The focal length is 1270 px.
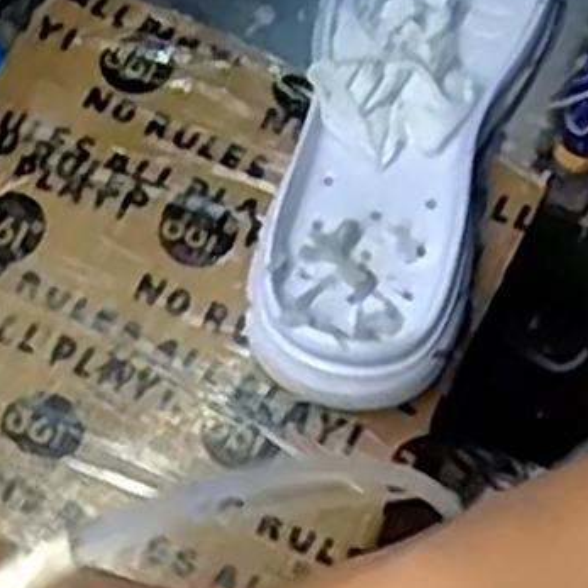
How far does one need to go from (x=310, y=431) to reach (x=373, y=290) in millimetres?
64

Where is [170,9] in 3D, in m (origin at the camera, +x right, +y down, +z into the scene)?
(-0.057, -0.131, 0.590)

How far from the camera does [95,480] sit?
523 mm

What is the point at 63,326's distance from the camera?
1.790ft

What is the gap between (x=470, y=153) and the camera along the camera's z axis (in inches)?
21.49

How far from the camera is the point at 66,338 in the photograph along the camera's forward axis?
1.781 feet

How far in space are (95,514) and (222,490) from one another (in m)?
0.052

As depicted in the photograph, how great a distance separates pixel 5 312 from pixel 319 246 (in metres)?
0.138

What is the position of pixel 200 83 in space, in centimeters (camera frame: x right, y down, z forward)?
(-4.2, -9.5, 57.8)

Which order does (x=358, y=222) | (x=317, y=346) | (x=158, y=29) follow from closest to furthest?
(x=317, y=346) → (x=358, y=222) → (x=158, y=29)

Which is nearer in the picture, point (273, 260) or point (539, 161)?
point (273, 260)

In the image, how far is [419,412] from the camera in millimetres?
524

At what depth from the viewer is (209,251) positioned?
0.554 meters

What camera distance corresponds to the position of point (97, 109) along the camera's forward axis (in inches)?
22.84

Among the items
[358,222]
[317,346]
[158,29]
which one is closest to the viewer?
[317,346]

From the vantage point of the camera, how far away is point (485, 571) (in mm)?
333

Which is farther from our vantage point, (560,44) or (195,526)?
(560,44)

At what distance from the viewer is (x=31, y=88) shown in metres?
0.585

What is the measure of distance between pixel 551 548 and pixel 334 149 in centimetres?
24.3

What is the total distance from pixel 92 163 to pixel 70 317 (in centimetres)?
7.3

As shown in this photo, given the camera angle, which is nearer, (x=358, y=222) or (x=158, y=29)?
(x=358, y=222)

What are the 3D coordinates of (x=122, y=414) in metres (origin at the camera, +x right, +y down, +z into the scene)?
(-0.070, 0.050, 0.531)

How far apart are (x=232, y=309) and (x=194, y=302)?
17 millimetres
